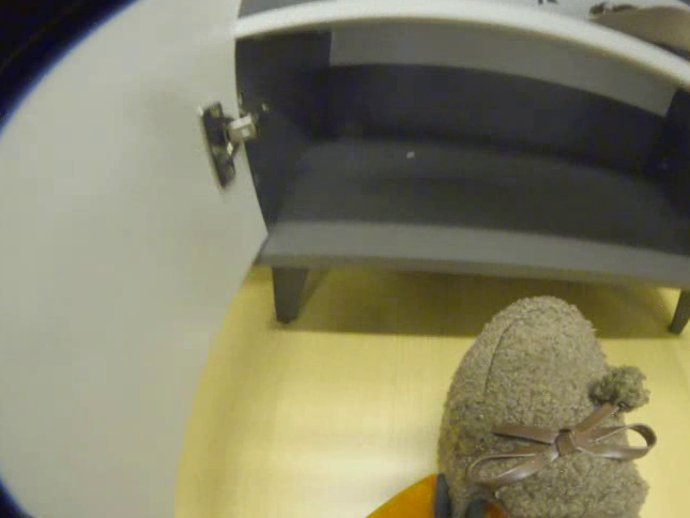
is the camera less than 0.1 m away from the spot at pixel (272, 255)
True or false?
False.
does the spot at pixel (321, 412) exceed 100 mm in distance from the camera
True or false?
True.
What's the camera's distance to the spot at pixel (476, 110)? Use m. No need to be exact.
0.27 m.
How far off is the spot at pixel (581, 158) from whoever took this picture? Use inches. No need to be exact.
11 in.
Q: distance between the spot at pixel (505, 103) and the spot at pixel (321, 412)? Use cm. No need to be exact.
33 cm.
